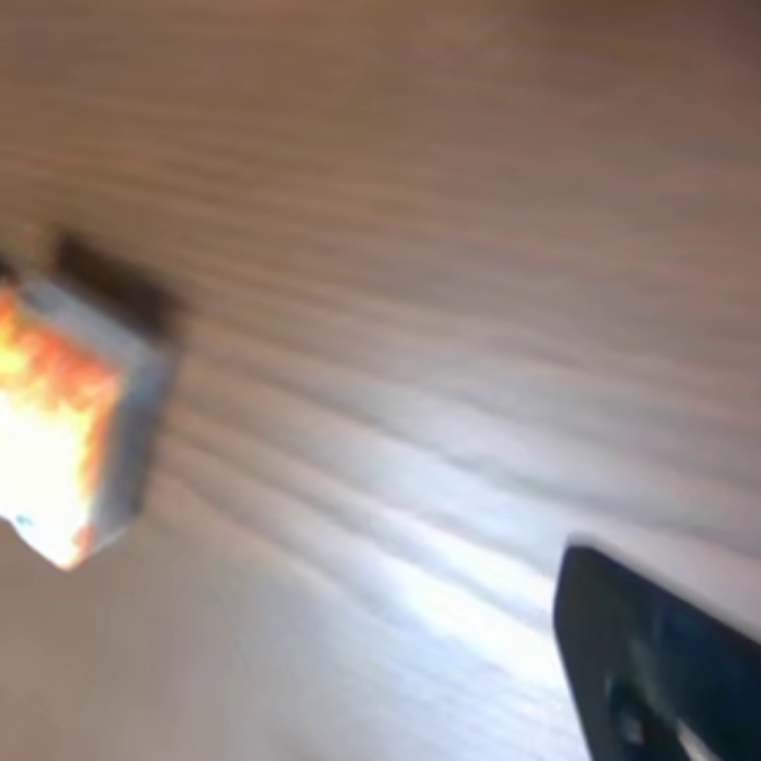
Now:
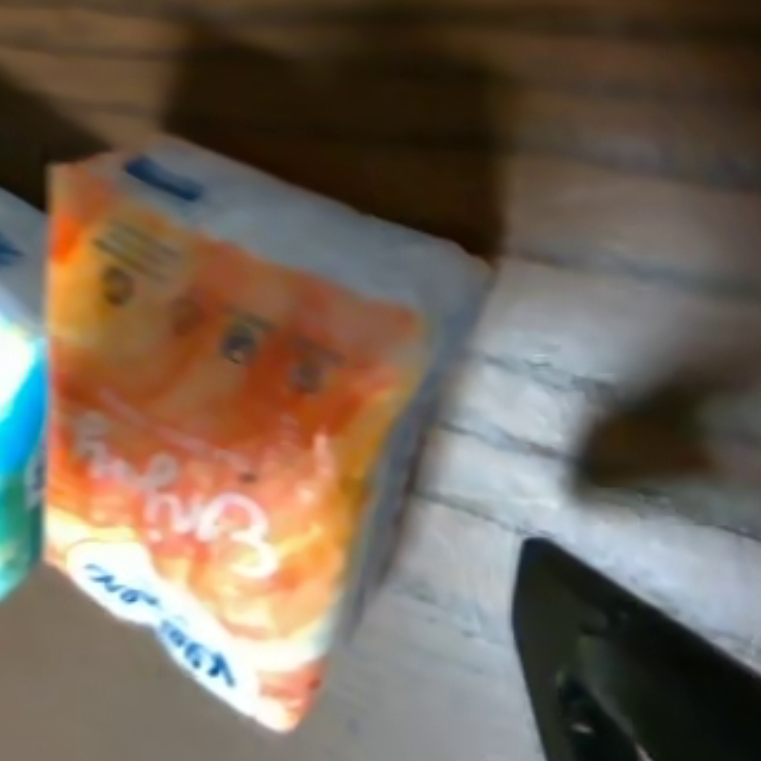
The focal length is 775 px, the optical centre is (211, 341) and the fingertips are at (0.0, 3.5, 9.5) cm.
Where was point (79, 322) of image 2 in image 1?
out of view
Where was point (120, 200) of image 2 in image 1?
[16, 307]
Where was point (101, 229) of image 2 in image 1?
[7, 317]
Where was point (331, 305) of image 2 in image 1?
[96, 357]
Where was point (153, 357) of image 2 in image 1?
[22, 378]
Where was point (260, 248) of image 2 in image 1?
[70, 333]
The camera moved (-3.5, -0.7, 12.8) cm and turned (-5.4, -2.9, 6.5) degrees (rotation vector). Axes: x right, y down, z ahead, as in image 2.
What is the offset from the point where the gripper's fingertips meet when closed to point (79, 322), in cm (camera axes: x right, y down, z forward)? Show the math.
Match in image 1: out of view, so can't triangulate
Depth ≈ 9.6 cm
Right of the camera = (x - centre x) × depth / focal length = (79 - 211) × 9.6 / 775 = -1.6 cm
Down from the camera = (y - centre y) × depth / focal length = (322 - 341) × 9.6 / 775 = -0.2 cm
Offset = (right, down, depth) - fingertips = (-1.6, -0.2, 9.6) - (0.0, 3.5, 9.5) = (-1.6, -3.7, 0.1) cm
Between the fingers? no
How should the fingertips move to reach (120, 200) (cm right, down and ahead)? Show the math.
Match in image 1: (16, 307)
Lens distortion: small
Corrected for the turn = (16, 307) rotated by (5.4, 2.9, -6.5) degrees = (49, 254)
Parallax in x = 49 - 120 = -71 px
Pixels from centre = 49 - 211 = -162 px
Depth = (focal length × move right - pixels from centre × move ahead) / parallax = (775 × (-3.5) - (-162) × 12.8) / (-71) = (-2712.5 - (-2073.6)) / (-71) = -638.9 / (-71) = 9.0 cm
Right of the camera = (x - centre x) × depth / focal length = (120 - 211) × 9.0 / 775 = -1.1 cm
Down from the camera = (y - centre y) × depth / focal length = (200 - 341) × 9.0 / 775 = -1.6 cm
Offset = (right, down, depth) - fingertips = (-1.1, -1.6, 9.0) - (0.0, 3.5, 9.5) = (-1.1, -5.1, -0.5) cm
Between the fingers? no
